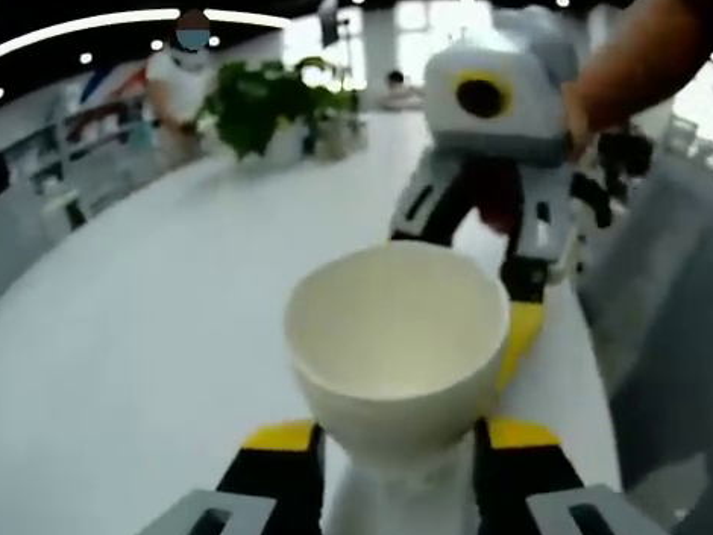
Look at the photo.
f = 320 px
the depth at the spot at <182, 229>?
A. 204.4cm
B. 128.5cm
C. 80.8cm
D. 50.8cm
D
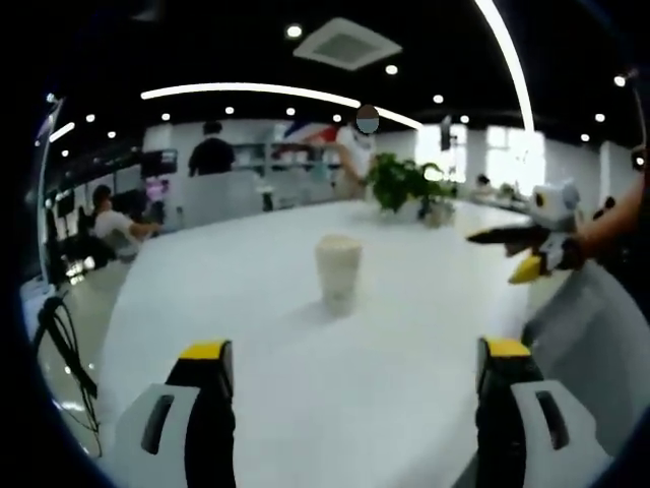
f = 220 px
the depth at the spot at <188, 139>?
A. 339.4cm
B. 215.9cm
A
